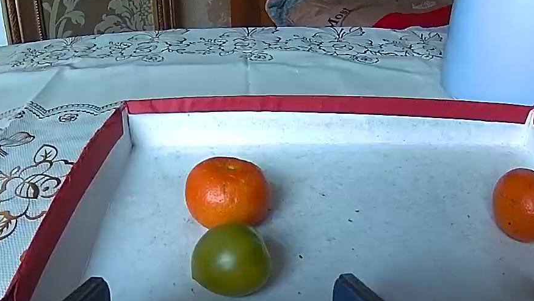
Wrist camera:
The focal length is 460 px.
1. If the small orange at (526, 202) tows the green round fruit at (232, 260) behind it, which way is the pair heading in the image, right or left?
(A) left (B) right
(B)
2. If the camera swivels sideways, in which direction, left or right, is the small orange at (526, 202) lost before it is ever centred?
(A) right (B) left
(B)
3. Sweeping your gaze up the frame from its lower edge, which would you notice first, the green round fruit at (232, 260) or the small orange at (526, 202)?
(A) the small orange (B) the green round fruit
(B)
